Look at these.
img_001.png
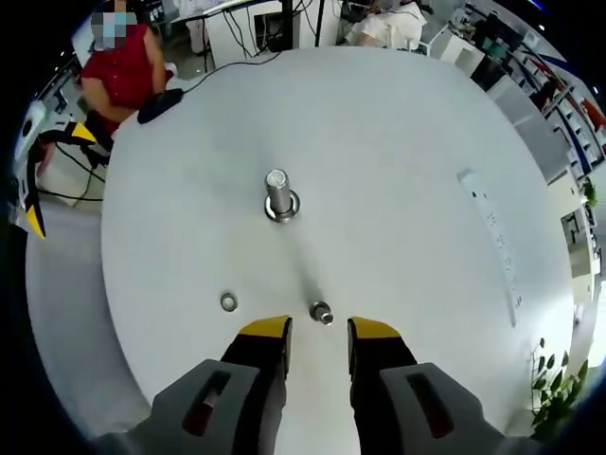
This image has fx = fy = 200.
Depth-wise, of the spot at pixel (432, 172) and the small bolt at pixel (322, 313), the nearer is the small bolt at pixel (322, 313).
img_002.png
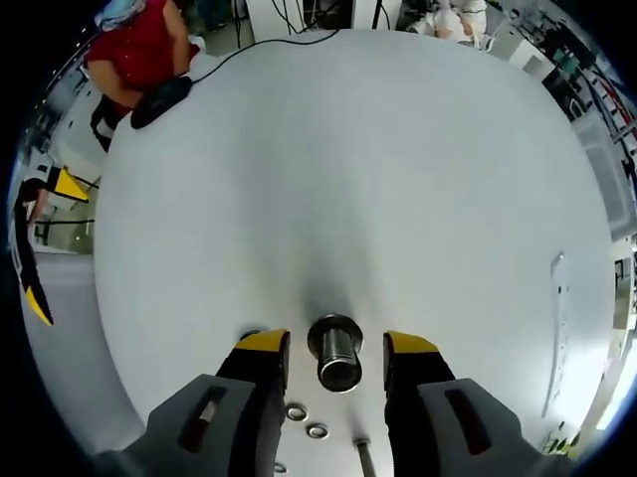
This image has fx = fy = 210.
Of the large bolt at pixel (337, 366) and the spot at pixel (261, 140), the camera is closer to the large bolt at pixel (337, 366).
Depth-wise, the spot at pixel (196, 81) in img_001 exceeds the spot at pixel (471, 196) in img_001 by 2 inches.
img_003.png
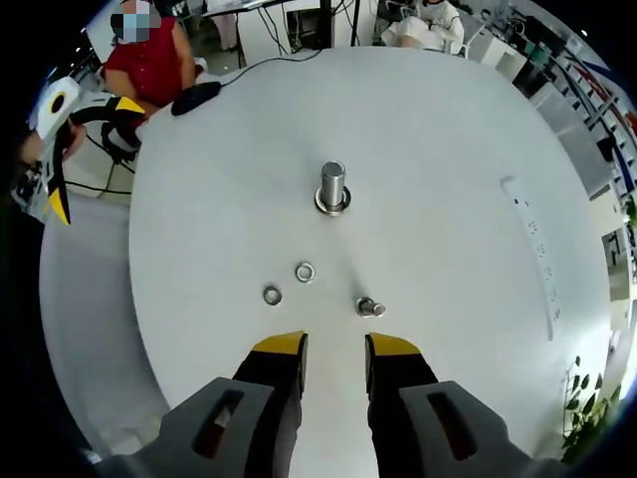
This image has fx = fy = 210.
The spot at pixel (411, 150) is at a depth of 10 inches.
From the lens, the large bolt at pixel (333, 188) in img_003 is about 7 inches away.
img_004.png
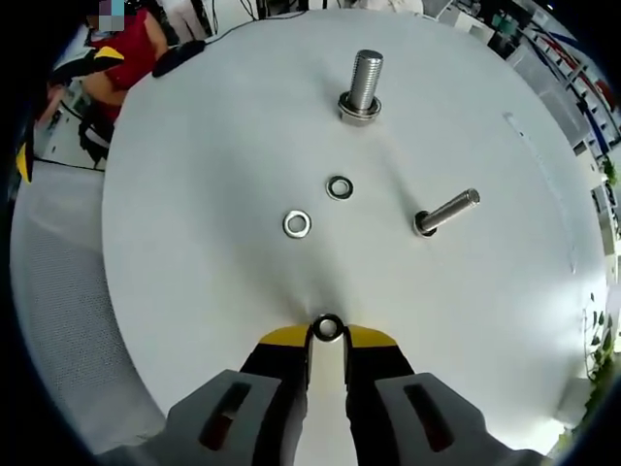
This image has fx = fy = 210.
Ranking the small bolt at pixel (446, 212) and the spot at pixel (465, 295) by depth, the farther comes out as the spot at pixel (465, 295).
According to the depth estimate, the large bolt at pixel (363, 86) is 5 inches from the camera.
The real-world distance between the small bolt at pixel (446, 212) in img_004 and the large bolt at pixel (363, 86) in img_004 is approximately 4 inches.
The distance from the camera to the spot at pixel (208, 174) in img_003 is 9 inches.
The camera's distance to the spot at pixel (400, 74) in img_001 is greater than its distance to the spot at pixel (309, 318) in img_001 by 6 inches.
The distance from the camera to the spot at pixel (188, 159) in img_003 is 10 inches.
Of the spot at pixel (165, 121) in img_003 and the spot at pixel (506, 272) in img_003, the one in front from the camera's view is the spot at pixel (506, 272) in img_003.
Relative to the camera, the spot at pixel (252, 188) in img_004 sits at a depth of 6 inches.
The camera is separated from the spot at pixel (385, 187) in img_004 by 6 inches.
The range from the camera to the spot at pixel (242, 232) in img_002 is 6 inches.
